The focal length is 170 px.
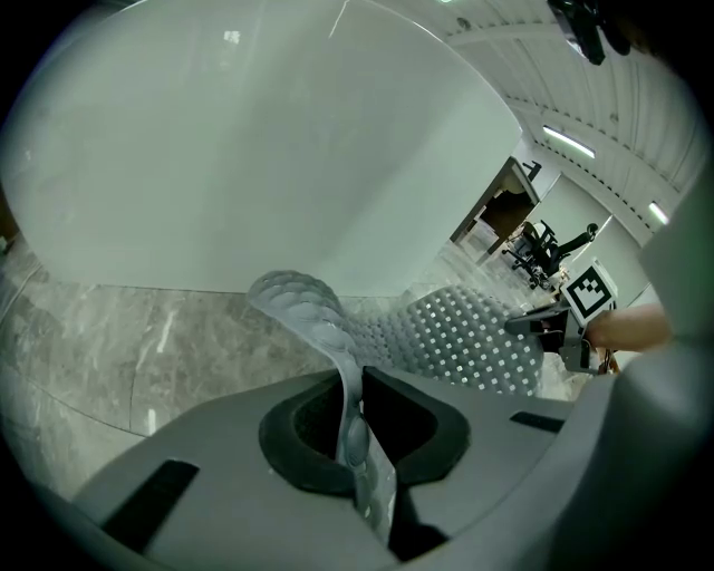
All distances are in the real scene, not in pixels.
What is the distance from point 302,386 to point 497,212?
7.071 ft

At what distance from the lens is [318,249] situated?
13.31 inches

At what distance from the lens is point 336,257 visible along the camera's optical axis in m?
0.368

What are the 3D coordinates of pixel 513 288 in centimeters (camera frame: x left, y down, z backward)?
(-140.8, 3.1, -120.1)

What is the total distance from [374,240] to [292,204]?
181 mm

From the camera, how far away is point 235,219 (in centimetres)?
23.6

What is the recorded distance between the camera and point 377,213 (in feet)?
0.992

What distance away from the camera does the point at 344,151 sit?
0.199 m

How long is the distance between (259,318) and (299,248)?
0.194 metres

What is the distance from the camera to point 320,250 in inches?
13.47

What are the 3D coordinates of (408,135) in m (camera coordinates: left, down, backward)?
(-0.074, -0.219, -0.192)

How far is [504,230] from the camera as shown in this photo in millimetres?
1357

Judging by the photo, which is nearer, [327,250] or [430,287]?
[327,250]

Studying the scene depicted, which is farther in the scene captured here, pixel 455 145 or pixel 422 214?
pixel 422 214

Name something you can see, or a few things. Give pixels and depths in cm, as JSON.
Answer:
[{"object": "white bathtub wall", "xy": [280, 168], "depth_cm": 19.7}]

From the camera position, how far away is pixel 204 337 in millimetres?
280

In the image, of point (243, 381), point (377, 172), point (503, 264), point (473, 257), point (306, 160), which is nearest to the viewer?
point (306, 160)

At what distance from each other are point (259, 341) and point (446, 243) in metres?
1.242
